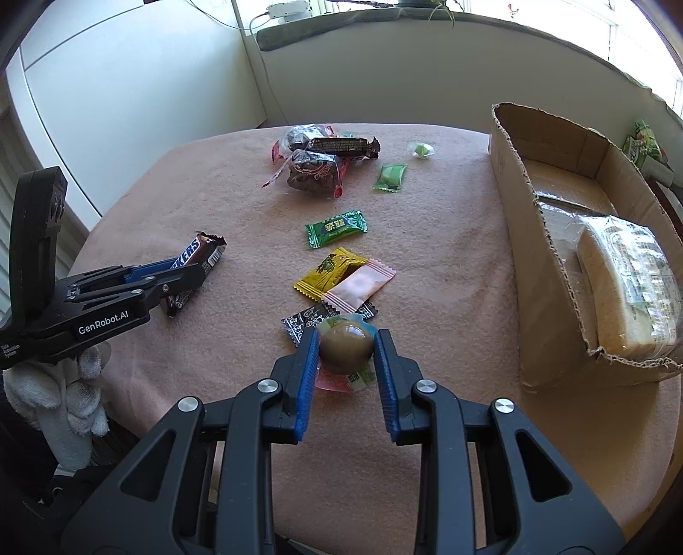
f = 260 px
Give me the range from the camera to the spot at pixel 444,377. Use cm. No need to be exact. Around 12 cm.
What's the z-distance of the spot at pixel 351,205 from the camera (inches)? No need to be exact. Around 9 in.
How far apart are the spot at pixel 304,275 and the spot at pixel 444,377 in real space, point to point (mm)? Around 114 mm.
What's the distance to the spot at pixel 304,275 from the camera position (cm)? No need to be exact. Around 18 cm.
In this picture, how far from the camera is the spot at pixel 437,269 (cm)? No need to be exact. Around 17 cm.
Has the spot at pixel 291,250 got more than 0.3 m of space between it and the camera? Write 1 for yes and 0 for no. 0
